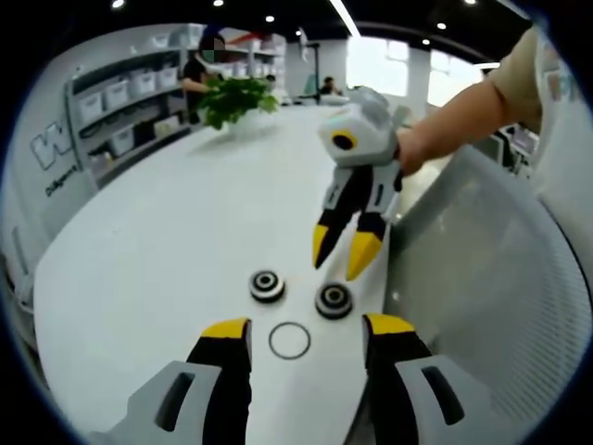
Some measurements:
extra camera distance pixel (286, 155) compared to pixel (296, 372): 41.0 centimetres
camera range to pixel (160, 209): 38.0 centimetres
pixel (188, 271) compared to pixel (262, 178), nearer: pixel (188, 271)
3D distance between pixel (296, 372) and pixel (286, 155): 54.9 centimetres
pixel (434, 134) distance from lens: 20.8 centimetres
pixel (220, 184) depth value: 45.0 centimetres
